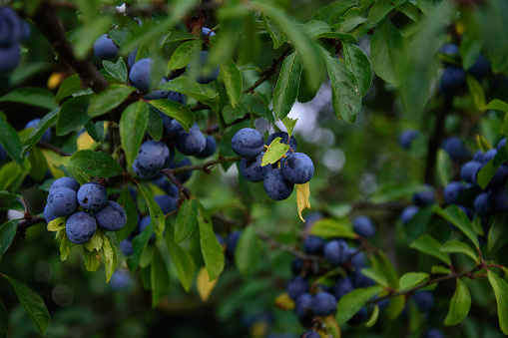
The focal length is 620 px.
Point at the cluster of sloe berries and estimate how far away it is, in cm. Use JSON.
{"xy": [89, 212], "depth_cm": 24.0}
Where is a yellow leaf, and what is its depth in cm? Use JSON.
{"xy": [302, 197], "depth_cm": 24.9}
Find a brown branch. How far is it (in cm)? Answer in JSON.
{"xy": [67, 49], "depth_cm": 21.5}
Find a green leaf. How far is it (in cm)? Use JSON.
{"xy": [343, 90], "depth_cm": 24.9}
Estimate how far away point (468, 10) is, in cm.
17.6
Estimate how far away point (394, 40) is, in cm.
27.1
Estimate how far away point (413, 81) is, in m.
0.175
